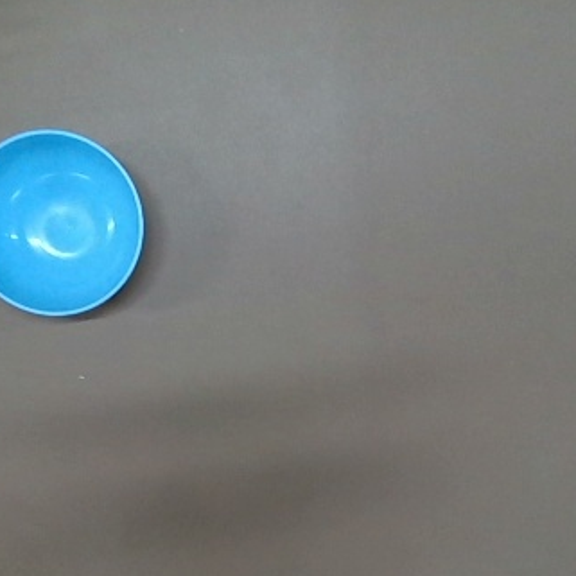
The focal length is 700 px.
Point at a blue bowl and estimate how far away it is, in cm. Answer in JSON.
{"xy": [49, 207], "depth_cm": 54.3}
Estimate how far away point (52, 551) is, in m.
0.610
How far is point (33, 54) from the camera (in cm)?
53.3
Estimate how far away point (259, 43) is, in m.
0.536
